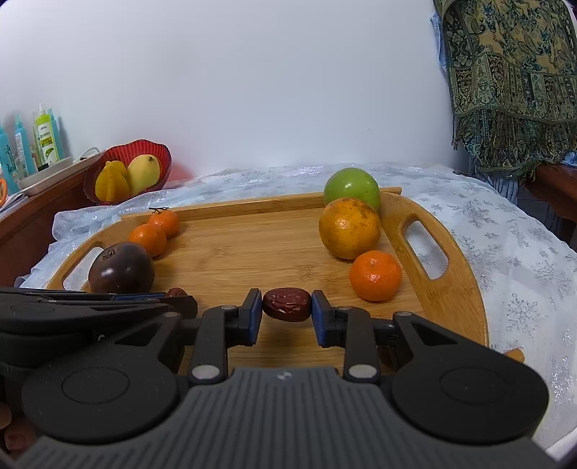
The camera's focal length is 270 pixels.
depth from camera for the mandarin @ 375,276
It's about 168 mm away.
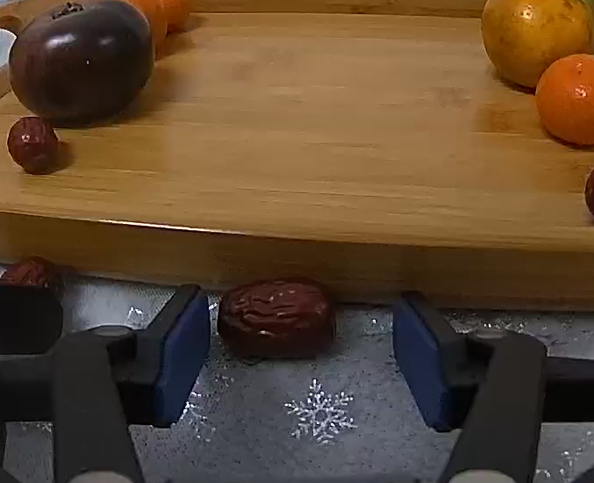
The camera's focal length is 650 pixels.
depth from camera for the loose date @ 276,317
It's about 162 mm away.
